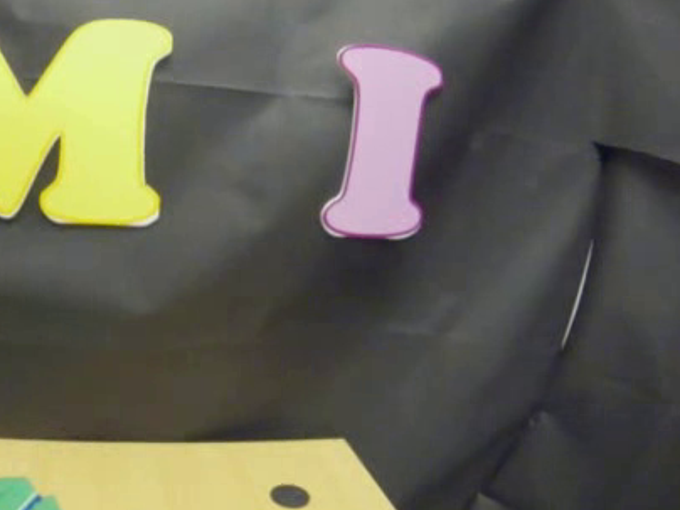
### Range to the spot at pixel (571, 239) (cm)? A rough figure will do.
From where the picture was taken, the spot at pixel (571, 239) is about 88 cm away.

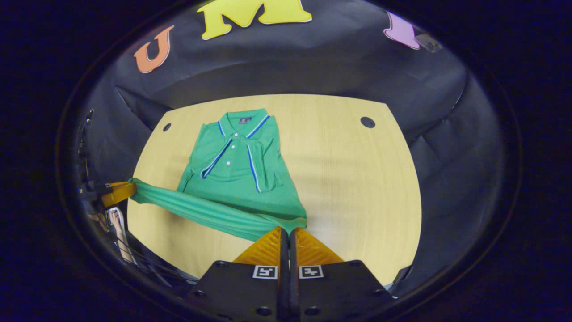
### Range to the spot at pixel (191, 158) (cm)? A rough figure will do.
From where the picture was taken, the spot at pixel (191, 158) is about 38 cm away.

